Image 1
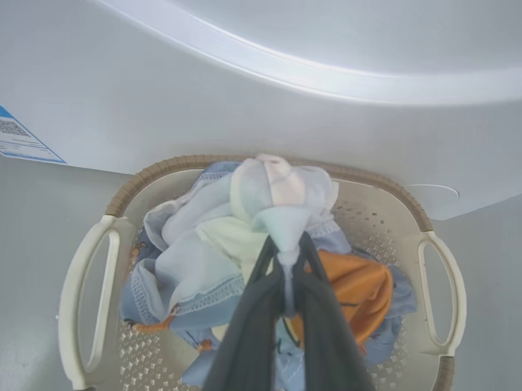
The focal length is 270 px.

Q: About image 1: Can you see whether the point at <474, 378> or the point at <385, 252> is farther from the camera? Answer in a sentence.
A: The more distant is the point at <474, 378>.
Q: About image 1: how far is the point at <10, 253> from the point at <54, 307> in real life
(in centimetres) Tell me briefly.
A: Roughly 7.3 cm in a straight line.
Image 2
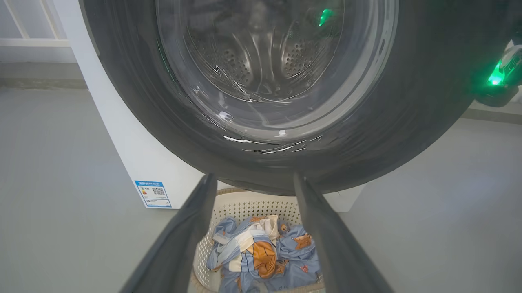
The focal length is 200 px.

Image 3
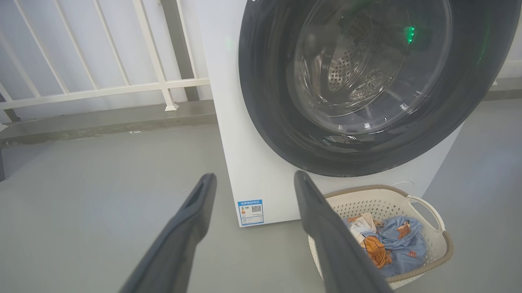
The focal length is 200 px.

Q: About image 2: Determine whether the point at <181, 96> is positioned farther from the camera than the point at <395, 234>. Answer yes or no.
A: no
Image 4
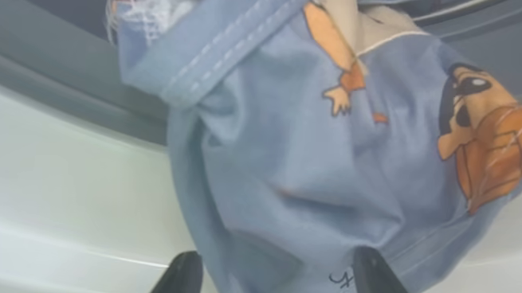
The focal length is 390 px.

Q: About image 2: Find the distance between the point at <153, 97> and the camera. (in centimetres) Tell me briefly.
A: Maybe 29.8 cm.
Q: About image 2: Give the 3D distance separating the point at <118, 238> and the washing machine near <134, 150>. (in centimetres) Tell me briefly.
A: Looks like 23.7 cm.
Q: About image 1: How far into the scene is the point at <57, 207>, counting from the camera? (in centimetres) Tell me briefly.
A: About 31.4 cm from the camera.
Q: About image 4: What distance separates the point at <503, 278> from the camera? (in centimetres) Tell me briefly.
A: Depth: 14.5 cm.
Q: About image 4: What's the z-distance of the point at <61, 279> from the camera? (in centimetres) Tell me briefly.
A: 14.0 cm.
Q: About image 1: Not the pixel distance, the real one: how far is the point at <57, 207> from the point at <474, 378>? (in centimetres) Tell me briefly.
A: Looks like 55.5 cm.
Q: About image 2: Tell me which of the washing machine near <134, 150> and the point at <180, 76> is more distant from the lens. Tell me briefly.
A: The washing machine near <134, 150>, I'd say.
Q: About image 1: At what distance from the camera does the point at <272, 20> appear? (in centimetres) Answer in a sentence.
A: Its depth is about 14.4 cm.
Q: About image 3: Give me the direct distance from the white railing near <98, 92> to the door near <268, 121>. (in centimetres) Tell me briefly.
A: Straight line: 106.7 cm.
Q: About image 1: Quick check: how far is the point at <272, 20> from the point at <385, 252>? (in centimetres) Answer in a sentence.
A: It's about 24.4 cm.
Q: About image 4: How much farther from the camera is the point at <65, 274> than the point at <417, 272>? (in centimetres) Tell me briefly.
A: About 2.8 cm.
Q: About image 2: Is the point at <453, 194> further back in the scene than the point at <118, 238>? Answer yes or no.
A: yes
